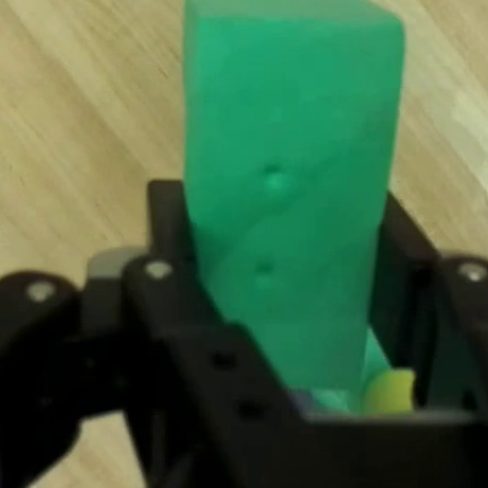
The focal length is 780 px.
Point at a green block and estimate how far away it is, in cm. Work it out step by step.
Pixel: (291, 53)
Endpoints: (186, 187), (386, 194)
Apparent span = √((386 - 186)² + (194 - 187)²) = 200 px
True span ≈ 3.8 cm
Distance = focal length · true span / apparent span = 780 · 3.8 / 200 = 14.8 cm
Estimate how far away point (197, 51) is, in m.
0.14
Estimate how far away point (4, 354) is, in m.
0.10
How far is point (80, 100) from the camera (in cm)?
41.4
